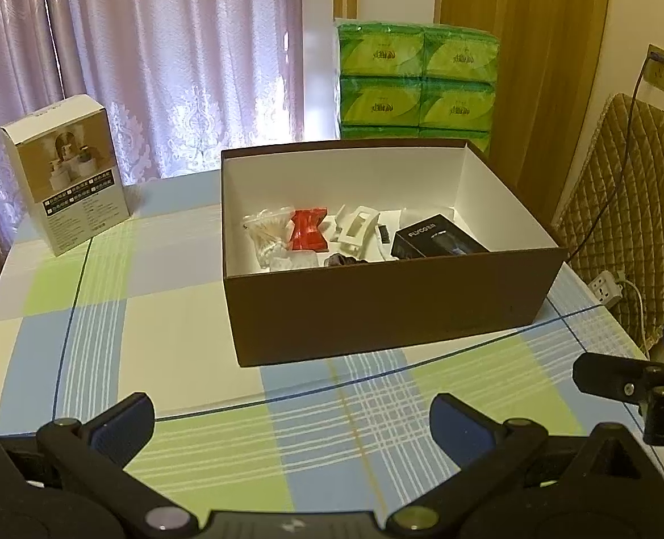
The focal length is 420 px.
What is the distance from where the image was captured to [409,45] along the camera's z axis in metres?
0.577

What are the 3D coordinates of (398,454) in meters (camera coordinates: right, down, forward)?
(0.061, 0.161, 0.344)

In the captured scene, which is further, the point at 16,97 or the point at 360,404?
the point at 16,97

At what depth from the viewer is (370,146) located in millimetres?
541

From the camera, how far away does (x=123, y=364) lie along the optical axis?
1.286 ft

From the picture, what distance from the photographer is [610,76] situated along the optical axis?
2.591 ft

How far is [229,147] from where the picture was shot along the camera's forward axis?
147.3 cm

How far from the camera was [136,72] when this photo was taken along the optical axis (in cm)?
119.9

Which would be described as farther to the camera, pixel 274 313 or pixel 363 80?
pixel 363 80

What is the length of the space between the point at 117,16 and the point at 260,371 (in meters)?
1.273

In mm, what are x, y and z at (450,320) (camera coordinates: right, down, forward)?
(121, 51, 418)

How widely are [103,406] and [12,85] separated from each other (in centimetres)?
126.4

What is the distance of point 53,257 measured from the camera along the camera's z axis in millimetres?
506

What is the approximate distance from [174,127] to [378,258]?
1.142 meters

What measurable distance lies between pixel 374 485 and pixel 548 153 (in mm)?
939

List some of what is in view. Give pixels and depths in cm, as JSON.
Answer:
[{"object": "red packet", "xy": [309, 228], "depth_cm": 53.9}, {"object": "brown cardboard box", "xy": [387, 306], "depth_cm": 38.2}, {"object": "white product carton", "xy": [69, 182], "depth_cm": 47.2}, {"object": "black FLYCO box", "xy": [438, 242], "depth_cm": 49.5}, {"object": "quilted chair", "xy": [648, 204], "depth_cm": 73.2}, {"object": "white plastic holder", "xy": [353, 224], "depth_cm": 55.0}]

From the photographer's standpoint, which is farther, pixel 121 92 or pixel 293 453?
pixel 121 92

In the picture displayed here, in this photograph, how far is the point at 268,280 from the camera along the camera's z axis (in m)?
0.332
